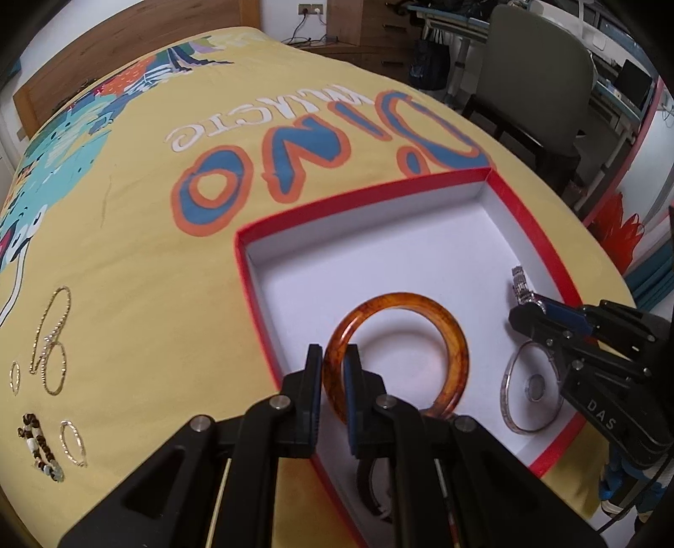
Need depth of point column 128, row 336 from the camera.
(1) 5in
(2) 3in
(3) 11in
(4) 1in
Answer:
(1)
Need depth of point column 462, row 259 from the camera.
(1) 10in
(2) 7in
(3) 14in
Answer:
(2)
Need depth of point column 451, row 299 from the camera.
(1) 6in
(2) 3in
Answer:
(1)
